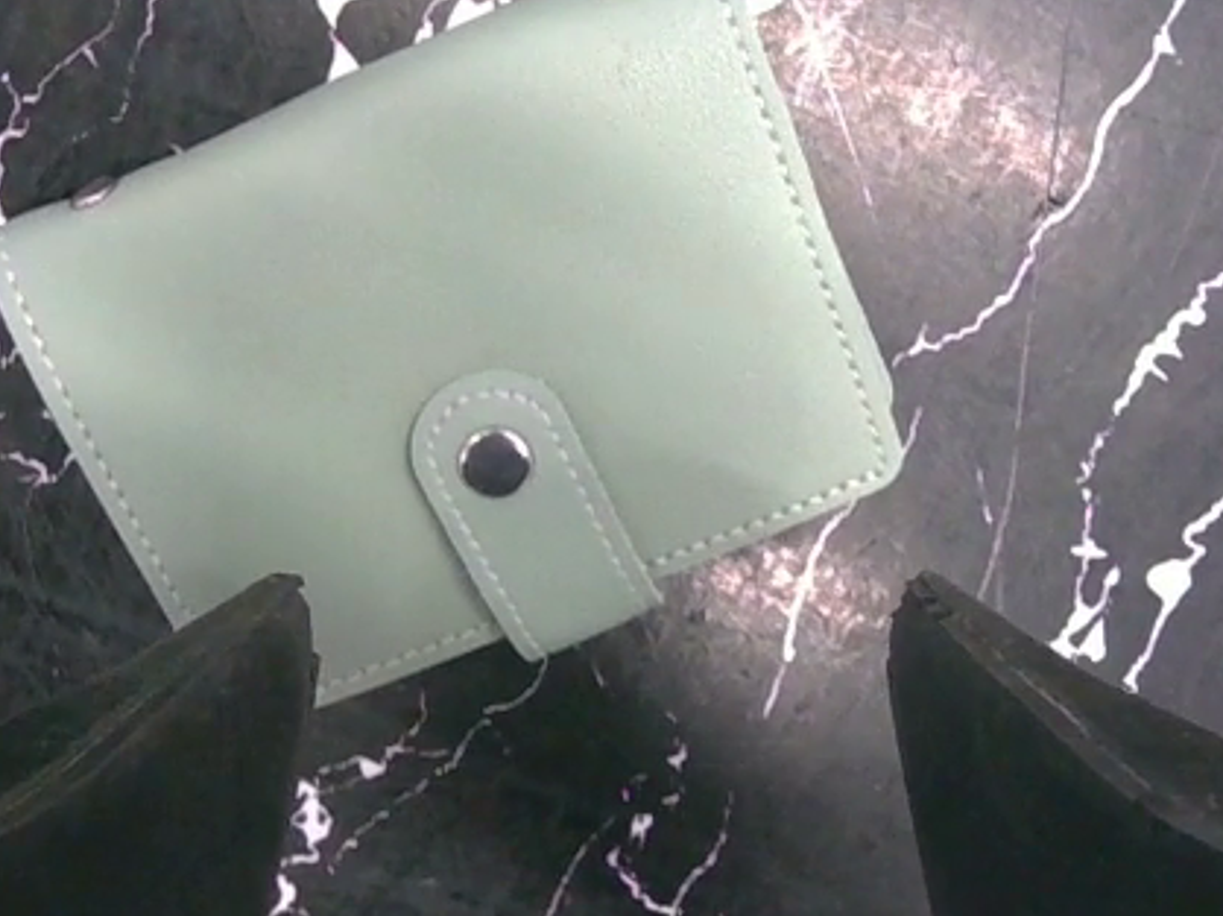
Hey, how wide's the mint-green square stitched wallet? approximately 0.107 m
At what distance from the camera does the mint-green square stitched wallet appear? approximately 0.175 m
